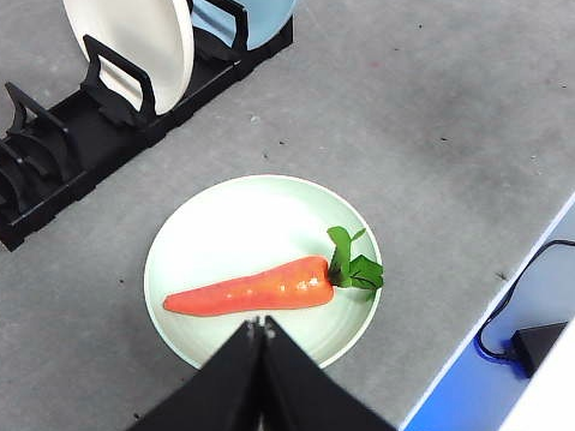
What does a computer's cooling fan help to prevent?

Overheating

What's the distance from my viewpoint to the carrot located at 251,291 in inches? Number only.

17.6

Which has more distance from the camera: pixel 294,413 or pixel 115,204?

pixel 115,204

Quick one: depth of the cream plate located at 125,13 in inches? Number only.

22.1

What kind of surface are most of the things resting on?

A speckled grey flat surface

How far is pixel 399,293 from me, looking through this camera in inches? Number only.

18.5

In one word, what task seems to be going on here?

Grasping

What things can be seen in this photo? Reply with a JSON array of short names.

["carrot with green leaves", "pale green plate", "black rack", "cream plate", "light blue plate", "black gripper", "black cable"]

